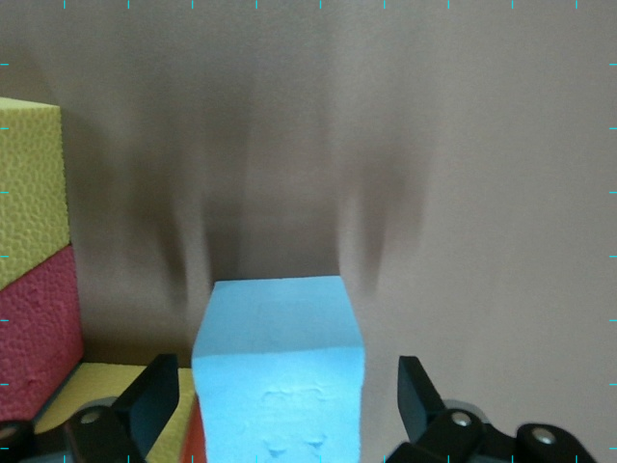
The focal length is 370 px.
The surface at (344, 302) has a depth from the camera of 15 cm.
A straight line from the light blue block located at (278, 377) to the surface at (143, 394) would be 4 cm long.
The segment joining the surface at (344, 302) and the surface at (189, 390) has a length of 9 cm.
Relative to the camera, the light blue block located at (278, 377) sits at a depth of 12 cm.
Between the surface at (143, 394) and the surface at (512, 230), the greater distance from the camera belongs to the surface at (512, 230).
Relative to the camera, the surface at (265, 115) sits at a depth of 15 cm.
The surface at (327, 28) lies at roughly 15 cm from the camera.
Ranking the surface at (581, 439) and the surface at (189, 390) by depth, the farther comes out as the surface at (581, 439).
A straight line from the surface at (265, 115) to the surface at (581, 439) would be 27 cm long.
